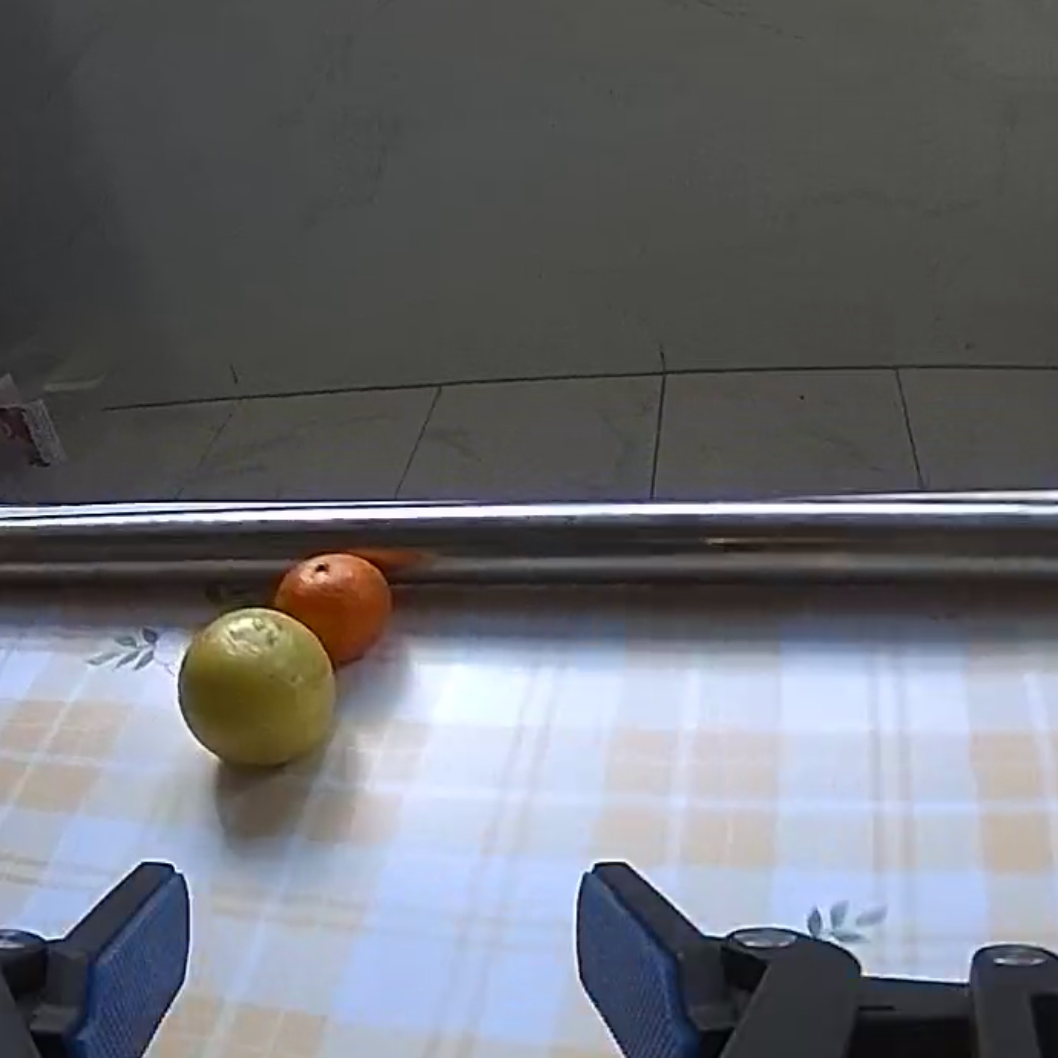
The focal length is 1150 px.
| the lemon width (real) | 4.6 cm |
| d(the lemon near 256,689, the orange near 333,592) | 5.0 cm |
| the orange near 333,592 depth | 36.6 cm |
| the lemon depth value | 33.1 cm |
